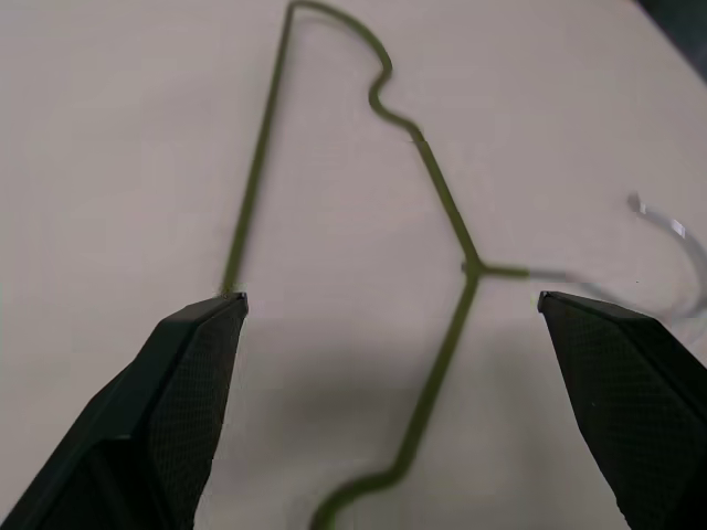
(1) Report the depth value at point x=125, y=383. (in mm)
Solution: Somewhere near 64mm.
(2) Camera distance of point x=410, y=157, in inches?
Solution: About 7.6in.
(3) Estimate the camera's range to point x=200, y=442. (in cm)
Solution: Looks like 7.3cm.
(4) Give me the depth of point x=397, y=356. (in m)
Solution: Around 0.143m.
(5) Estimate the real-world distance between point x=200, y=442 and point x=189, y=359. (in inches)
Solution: I'd say 0.6in.
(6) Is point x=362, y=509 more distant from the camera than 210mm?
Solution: no
